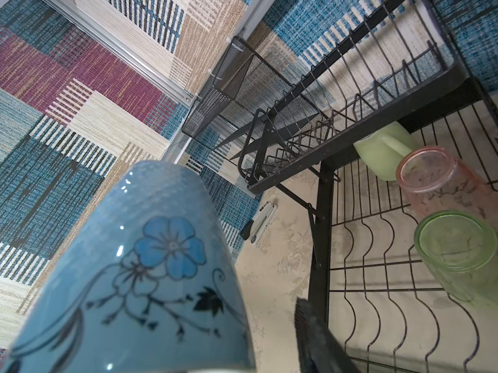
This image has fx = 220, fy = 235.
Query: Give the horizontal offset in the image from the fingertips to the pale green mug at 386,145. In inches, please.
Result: right: 9.1 inches
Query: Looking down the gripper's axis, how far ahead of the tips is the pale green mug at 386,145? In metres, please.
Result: 0.285 metres
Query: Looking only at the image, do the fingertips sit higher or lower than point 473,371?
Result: higher
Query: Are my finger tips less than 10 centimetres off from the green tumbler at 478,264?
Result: no
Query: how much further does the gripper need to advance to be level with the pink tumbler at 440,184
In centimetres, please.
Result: 17.2 centimetres
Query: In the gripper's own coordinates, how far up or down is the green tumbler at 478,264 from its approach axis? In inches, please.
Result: down: 2.4 inches
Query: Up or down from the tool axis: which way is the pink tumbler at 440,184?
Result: down
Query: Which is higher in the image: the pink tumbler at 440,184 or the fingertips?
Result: the pink tumbler at 440,184
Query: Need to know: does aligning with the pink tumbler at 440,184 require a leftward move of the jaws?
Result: no
